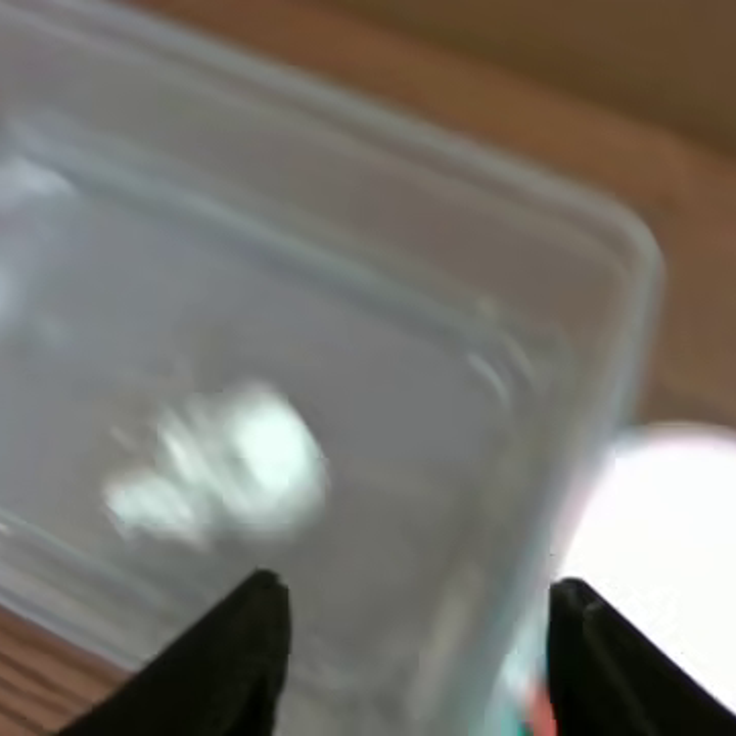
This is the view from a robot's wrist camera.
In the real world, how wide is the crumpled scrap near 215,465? About 6.2 centimetres, judging by the image.
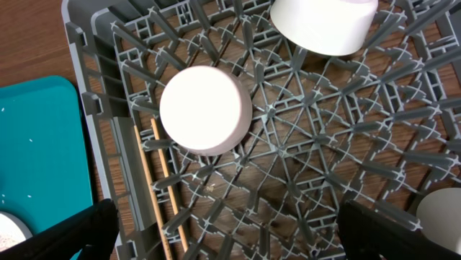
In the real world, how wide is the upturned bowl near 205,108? About 11.1 centimetres, judging by the image.
